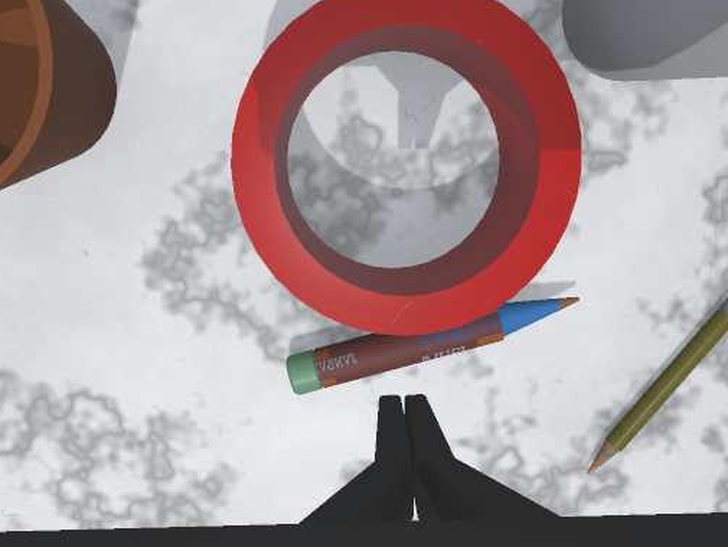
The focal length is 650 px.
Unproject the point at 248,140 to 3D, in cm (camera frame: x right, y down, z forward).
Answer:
(-3.2, -3.7, 18.2)

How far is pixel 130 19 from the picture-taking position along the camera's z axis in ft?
0.723

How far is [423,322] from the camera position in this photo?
0.636ft

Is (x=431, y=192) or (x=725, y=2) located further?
(x=431, y=192)

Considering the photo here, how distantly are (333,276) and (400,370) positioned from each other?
0.071m

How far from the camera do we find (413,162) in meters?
0.233

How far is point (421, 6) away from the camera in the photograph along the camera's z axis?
0.178m

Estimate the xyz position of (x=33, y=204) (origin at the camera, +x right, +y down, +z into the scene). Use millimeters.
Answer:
(-118, -25, 230)

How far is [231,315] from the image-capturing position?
0.789 feet

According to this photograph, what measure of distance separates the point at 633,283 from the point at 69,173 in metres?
0.209

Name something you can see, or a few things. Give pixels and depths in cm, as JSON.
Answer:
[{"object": "cup", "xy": [695, 9], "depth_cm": 13.7}, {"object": "marker", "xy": [410, 349], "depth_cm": 23.0}, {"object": "pen", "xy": [672, 377], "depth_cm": 24.4}]

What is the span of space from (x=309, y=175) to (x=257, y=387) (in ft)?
0.270

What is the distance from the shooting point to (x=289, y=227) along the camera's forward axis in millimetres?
187

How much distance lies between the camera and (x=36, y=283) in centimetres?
23.6

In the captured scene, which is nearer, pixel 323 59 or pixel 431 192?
pixel 323 59

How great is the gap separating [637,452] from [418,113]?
0.158m

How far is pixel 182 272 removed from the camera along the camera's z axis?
0.237 m

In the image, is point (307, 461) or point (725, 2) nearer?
point (725, 2)
